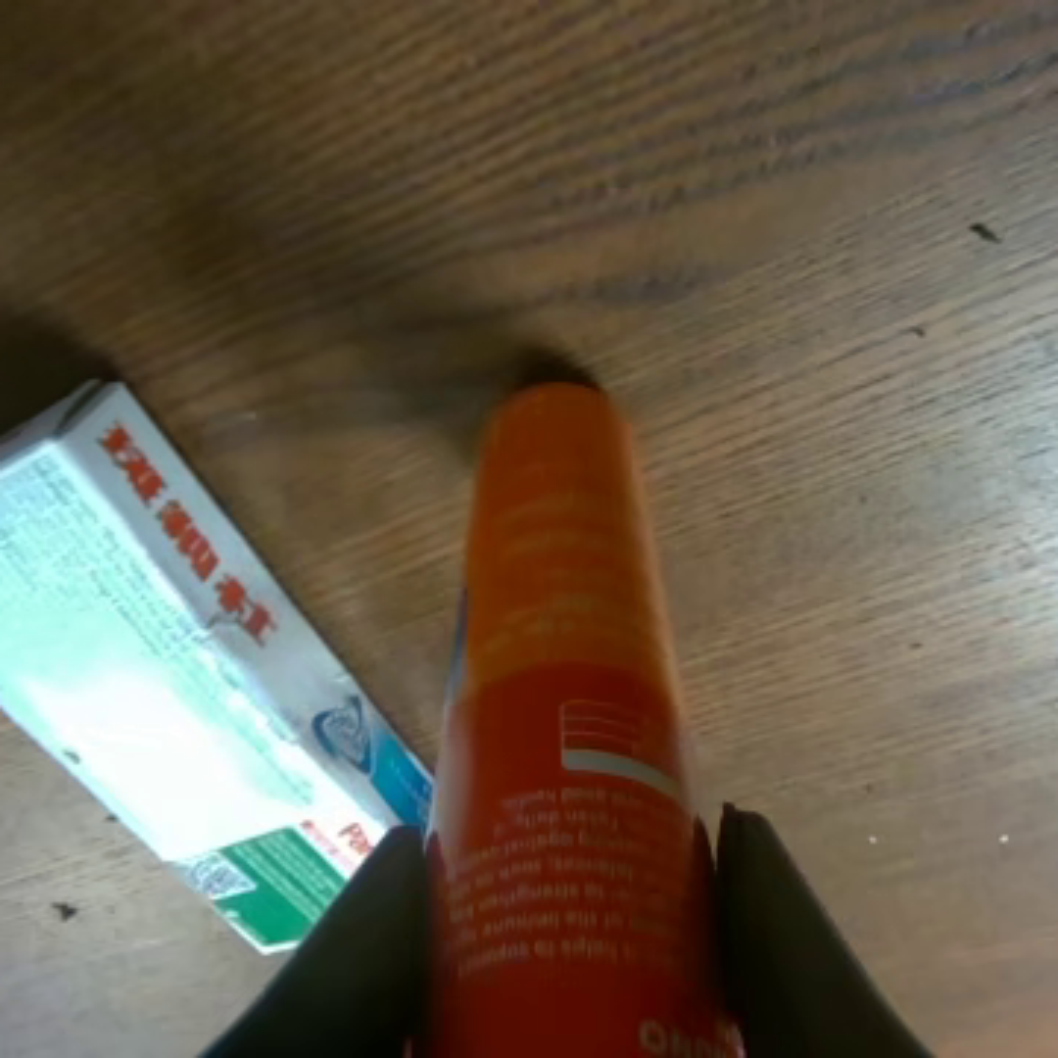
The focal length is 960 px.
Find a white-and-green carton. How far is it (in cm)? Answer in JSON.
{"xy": [72, 571], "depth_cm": 15.8}
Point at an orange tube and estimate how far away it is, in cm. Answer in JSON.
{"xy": [568, 847], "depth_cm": 8.0}
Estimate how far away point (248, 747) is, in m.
0.176
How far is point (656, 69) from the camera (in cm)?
14.1
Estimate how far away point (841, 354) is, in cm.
16.1
